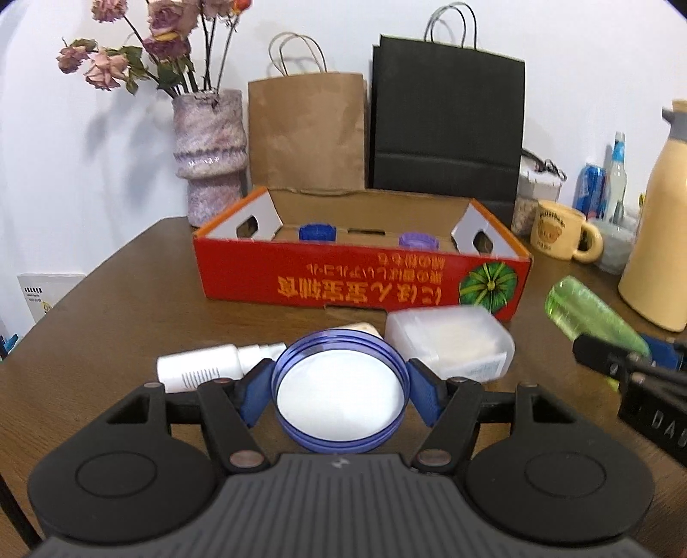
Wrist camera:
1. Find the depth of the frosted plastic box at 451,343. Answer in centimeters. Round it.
About 21 cm
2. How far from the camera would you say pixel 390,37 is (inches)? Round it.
About 15 in
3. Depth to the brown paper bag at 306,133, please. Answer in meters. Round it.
About 0.50 m
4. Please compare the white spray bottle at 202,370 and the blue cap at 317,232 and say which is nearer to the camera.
The white spray bottle
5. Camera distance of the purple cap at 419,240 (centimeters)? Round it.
About 43 cm
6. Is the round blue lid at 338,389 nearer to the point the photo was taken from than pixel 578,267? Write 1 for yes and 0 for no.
1
